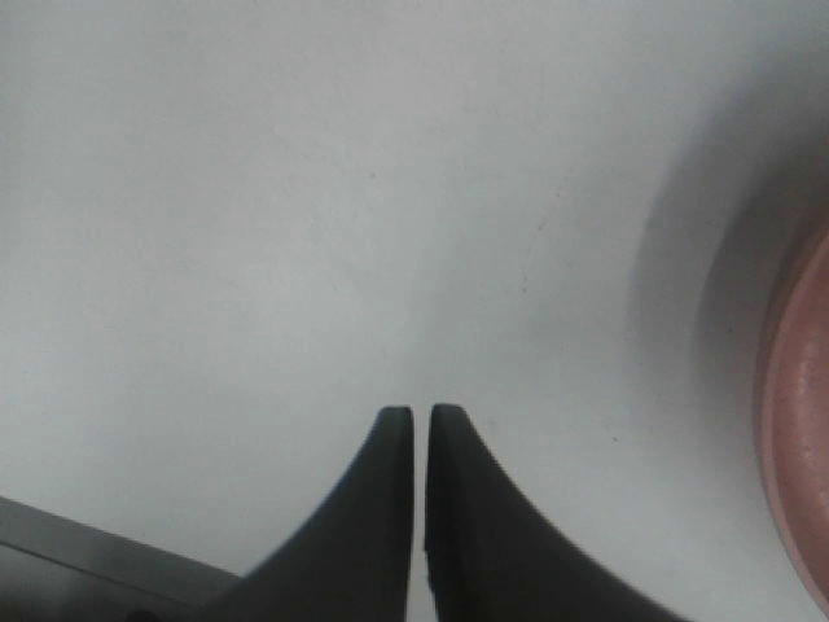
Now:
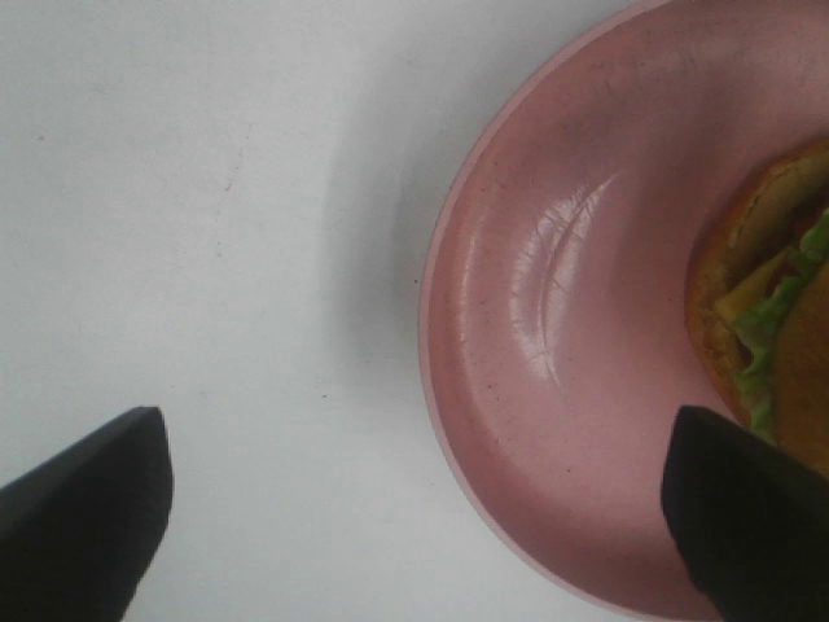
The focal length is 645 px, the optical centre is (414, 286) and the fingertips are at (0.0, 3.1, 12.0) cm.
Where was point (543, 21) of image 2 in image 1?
out of view
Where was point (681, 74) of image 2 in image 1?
out of view
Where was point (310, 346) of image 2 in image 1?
[605, 387]
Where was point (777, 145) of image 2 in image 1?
out of view
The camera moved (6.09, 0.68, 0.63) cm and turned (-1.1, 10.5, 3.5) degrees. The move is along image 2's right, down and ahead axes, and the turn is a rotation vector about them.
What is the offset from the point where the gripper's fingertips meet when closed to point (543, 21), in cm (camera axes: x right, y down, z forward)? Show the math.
In image 1: out of view, so can't triangulate
Depth by eye: about 20.8 cm
Right of the camera = (x - centre x) * depth / focal length = (543 - 414) * 20.8 / 645 = 4.2 cm
Down from the camera = (y - centre y) * depth / focal length = (21 - 286) * 20.8 / 645 = -8.5 cm
From the fingertips = (right, down, depth) - fingertips = (4.2, -8.5, 20.8) - (0.0, 3.1, 12.0) = (4.2, -11.6, 8.8) cm
Would closing now pinch that exact spot? no
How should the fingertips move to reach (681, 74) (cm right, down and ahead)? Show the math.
In image 1: out of view, so can't triangulate
Depth by eye: about 19.7 cm
Right of the camera = (x - centre x) * depth / focal length = (681 - 414) * 19.7 / 645 = 8.2 cm
Down from the camera = (y - centre y) * depth / focal length = (74 - 286) * 19.7 / 645 = -6.5 cm
From the fingertips = (right, down, depth) - fingertips = (8.2, -6.5, 19.7) - (0.0, 3.1, 12.0) = (8.2, -9.6, 7.7) cm
Would closing now pinch that exact spot? no
